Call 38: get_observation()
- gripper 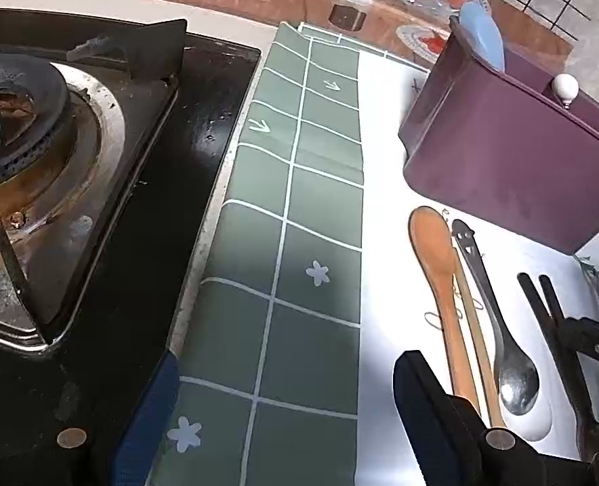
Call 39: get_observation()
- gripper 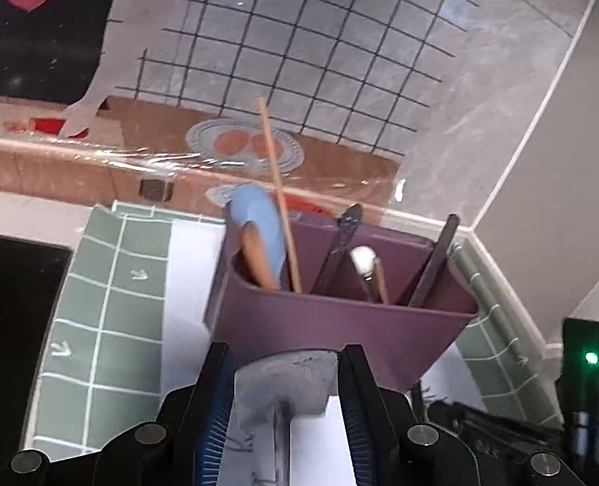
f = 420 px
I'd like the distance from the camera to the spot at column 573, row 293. Around 359 mm.
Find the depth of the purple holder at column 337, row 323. The camera is 257 mm from the purple holder at column 337, row 323.
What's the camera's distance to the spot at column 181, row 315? Approximately 328 mm.
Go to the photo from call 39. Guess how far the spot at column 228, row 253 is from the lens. Looks like 251 mm.
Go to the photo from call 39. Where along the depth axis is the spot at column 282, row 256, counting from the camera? Looks like 283 mm.
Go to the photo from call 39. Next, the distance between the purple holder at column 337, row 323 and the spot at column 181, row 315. Estimated: 140 mm.
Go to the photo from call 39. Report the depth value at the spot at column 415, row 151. 437 mm.
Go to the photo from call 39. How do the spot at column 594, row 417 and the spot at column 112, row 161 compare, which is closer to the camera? Looks like the spot at column 594, row 417.
